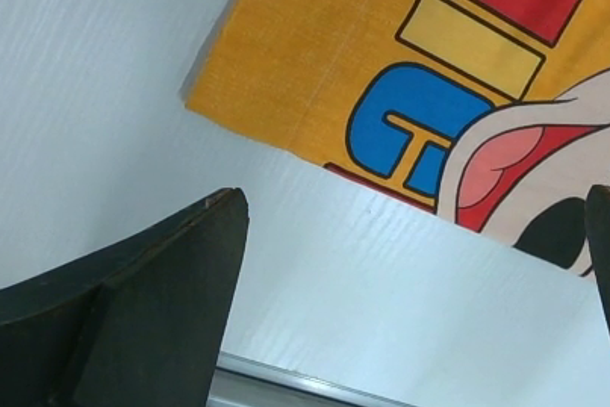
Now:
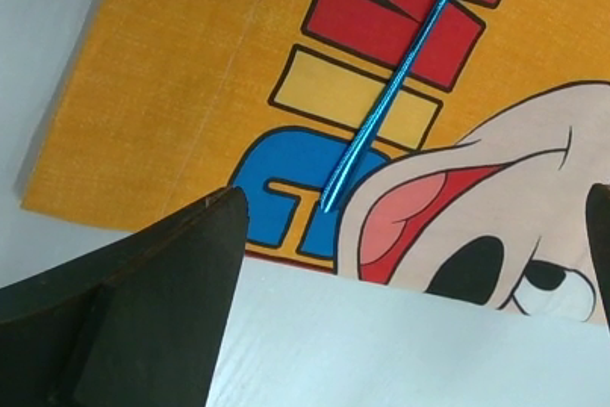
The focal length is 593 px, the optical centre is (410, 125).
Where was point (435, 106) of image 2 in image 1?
[538, 60]
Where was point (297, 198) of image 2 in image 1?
[410, 134]
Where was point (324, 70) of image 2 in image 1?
[445, 13]
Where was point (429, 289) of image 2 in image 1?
[517, 244]
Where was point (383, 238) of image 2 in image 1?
[481, 184]
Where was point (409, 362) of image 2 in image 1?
[492, 320]
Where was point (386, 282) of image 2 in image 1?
[479, 229]
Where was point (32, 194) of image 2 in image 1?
[196, 94]
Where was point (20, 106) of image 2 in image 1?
[197, 16]
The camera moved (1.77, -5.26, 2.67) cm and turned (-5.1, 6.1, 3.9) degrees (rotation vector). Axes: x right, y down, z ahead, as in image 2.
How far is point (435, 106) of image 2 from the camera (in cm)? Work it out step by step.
Match in image 1: (538, 60)
Lens distortion: small
Corrected for the turn = (538, 60) rotated by (5.1, -6.1, -3.9) degrees = (468, 1)
Parallax in y = 1 - 106 = -105 px
Pixels from centre = 1 - 125 = -124 px
Depth = (focal length * move down - pixels from centre * move ahead) / parallax = (593 * (-5.26) - (-124) * 2.67) / (-105) = (-3119.18 - (-331.08)) / (-105) = -2788.1 / (-105) = 26.6 cm
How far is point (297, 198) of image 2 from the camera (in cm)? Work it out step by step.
Match in image 1: (410, 134)
Lens distortion: small
Corrected for the turn = (410, 134) rotated by (5.1, -6.1, -3.9) degrees = (345, 83)
Parallax in y = 83 - 198 = -115 px
Pixels from centre = 83 - 125 = -42 px
Depth = (focal length * move down - pixels from centre * move ahead) / parallax = (593 * (-5.26) - (-42) * 2.67) / (-115) = (-3119.18 - (-112.14)) / (-115) = -3007.04 / (-115) = 26.1 cm
